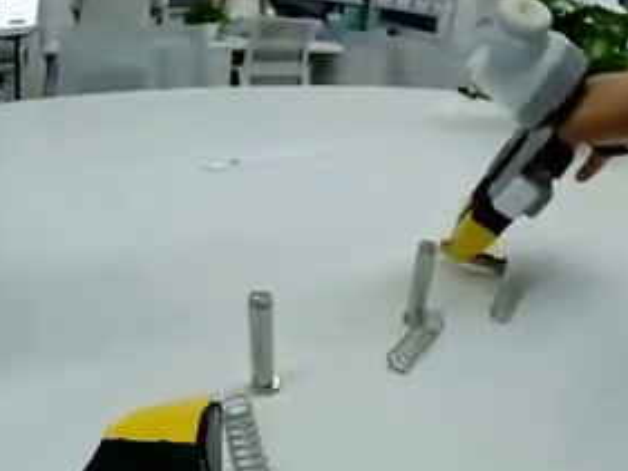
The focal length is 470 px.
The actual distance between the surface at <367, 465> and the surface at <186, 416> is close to 5.1 in.
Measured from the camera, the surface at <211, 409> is 4.3 in away.
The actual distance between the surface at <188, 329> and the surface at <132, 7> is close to 93.5 in.
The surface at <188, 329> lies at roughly 11.5 in from the camera.
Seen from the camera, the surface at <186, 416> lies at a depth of 4.1 in.
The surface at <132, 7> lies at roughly 84.0 in from the camera.
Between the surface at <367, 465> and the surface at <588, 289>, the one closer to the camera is the surface at <367, 465>.
